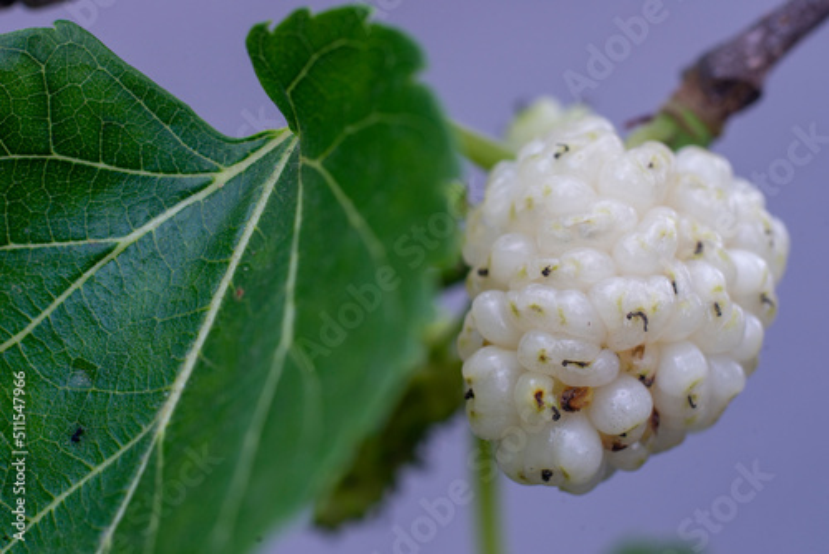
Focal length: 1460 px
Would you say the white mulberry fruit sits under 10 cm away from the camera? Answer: yes
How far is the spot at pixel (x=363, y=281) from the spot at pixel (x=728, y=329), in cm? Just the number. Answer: 2
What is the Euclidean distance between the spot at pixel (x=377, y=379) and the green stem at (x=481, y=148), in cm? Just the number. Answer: 3
